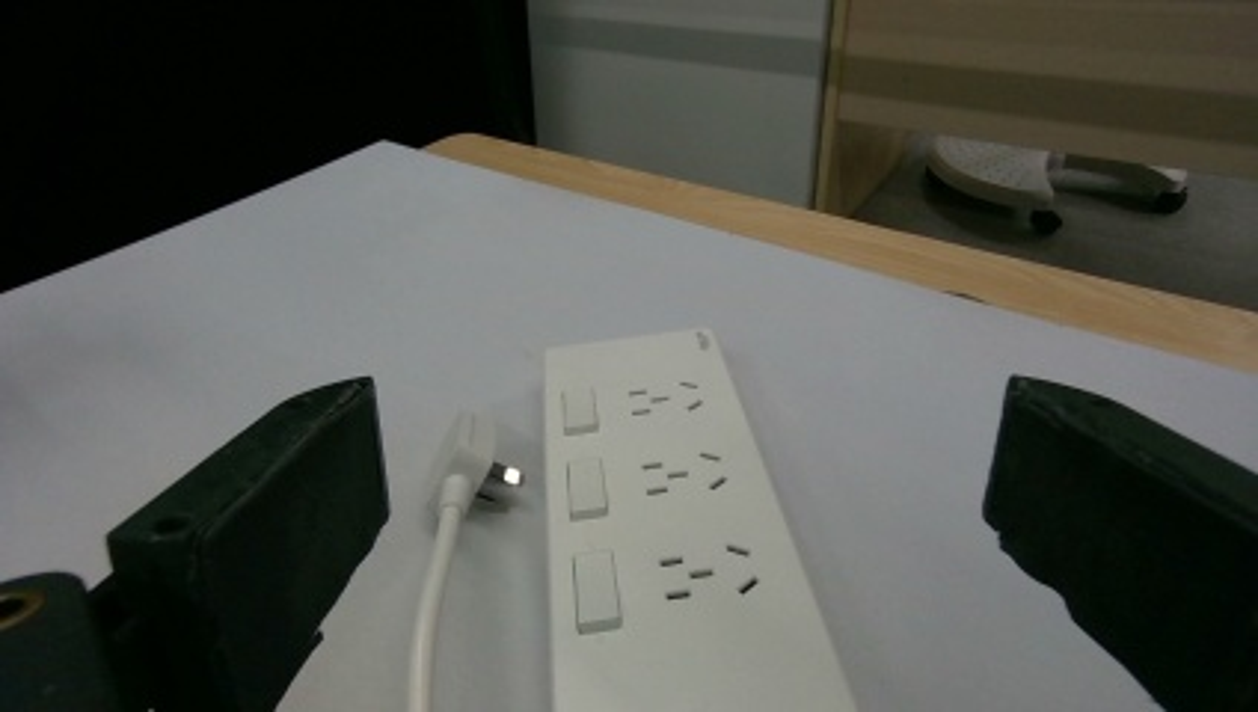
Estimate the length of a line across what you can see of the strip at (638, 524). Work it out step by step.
Real size ≈ 8.4 cm
Endpoints: (547, 527), (784, 520)
Size in pixels = sqrt((784 - 547)^2 + (527 - 520)^2) = 237 px
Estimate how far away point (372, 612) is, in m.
0.238
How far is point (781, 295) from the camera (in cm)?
38.2
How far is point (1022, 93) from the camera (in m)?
1.221
